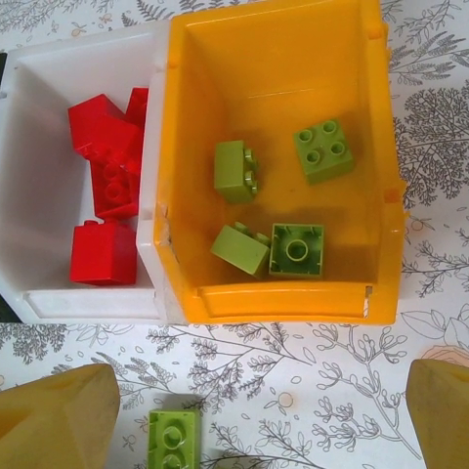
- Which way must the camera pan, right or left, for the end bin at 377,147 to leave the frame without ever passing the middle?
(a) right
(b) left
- (b)
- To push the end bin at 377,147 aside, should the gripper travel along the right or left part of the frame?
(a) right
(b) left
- (a)
